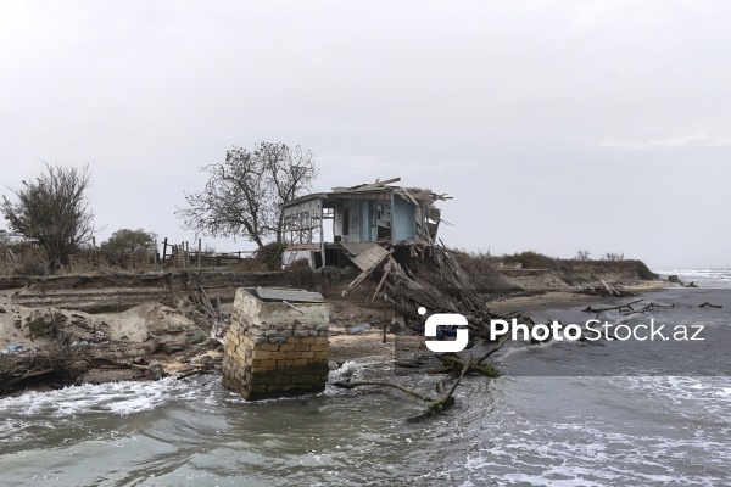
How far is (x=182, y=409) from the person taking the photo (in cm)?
871

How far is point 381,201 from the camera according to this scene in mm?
24656

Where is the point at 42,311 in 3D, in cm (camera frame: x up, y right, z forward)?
(-186, -889, 1403)

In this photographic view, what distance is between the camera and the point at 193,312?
17562 millimetres

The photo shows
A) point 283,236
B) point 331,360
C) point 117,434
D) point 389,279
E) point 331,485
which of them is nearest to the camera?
point 331,485

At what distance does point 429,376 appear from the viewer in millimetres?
11867

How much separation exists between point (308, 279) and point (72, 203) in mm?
10660

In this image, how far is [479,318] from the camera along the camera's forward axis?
1908cm

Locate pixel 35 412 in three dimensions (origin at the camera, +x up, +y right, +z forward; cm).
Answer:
(-282, -550, 852)

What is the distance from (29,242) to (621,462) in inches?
899

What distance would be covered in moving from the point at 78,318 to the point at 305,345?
8.74 m

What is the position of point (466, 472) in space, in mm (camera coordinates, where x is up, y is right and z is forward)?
(-2844, 1245, 6320)

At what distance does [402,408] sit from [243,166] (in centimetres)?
2606

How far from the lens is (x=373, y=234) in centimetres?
2453

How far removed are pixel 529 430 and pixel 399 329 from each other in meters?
10.6

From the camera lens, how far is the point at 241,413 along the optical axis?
8492mm

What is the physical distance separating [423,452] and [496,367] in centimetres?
711

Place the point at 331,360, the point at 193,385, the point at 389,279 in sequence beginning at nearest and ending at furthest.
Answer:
the point at 193,385 → the point at 331,360 → the point at 389,279

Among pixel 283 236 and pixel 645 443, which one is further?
pixel 283 236

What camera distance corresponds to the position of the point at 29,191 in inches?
859

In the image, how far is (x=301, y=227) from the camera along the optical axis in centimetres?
2567

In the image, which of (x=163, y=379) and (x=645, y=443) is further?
(x=163, y=379)
